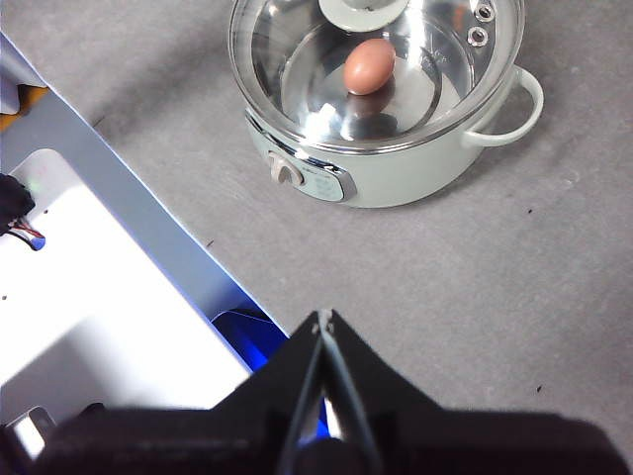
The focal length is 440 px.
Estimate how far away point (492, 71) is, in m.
0.344
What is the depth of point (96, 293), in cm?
47.0
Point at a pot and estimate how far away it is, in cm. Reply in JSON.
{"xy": [386, 147], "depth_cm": 33.4}
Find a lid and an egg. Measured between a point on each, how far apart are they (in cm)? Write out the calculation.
Lid: pixel (456, 47), depth ≈ 40.9 cm
Egg: pixel (368, 69), depth ≈ 41.7 cm
Offset across the image ≈ 8.1 cm
Depth offset = 41.7 - 40.9 = 0.8 cm
Total distance = sqrt(offset across the image^2 + depth offset^2) = sqrt(8.1^2 + 0.8^2) = 8.1 cm
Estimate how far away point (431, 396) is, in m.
0.406
